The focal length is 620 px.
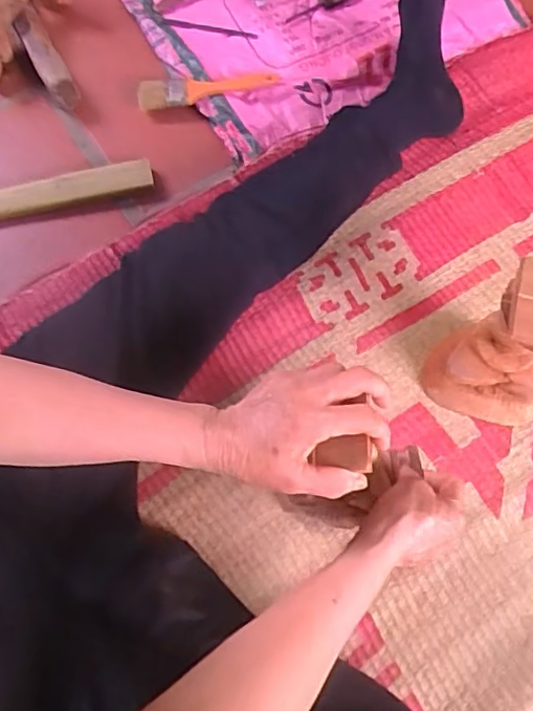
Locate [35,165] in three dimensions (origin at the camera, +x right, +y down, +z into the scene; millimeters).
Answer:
(-275, -226, 714)

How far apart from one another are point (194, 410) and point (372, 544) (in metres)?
0.170

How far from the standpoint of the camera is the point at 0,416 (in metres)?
0.429

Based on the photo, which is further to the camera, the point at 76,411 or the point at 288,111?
the point at 288,111

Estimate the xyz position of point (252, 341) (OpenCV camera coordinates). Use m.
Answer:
(-0.015, -0.016, 0.679)

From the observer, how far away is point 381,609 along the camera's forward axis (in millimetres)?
613

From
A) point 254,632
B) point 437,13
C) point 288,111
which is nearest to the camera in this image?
point 254,632

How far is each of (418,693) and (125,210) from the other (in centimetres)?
58.1

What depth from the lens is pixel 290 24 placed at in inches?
30.37

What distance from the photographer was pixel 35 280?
678 millimetres

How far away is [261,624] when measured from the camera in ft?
1.454

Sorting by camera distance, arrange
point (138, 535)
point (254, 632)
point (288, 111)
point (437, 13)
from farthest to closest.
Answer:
1. point (288, 111)
2. point (437, 13)
3. point (138, 535)
4. point (254, 632)

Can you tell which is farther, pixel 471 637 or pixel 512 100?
pixel 512 100

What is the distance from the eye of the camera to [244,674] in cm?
39.8

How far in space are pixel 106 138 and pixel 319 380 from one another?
0.461m

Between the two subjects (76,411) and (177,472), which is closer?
(76,411)

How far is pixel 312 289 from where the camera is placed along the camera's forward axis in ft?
2.269

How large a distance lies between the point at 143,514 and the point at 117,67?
0.536 metres

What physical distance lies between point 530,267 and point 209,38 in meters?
0.513

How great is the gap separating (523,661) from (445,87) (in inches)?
24.03

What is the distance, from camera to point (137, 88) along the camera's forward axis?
737mm

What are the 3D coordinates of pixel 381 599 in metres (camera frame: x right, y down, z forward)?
(0.111, 0.233, 0.615)

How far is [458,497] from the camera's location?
538 millimetres
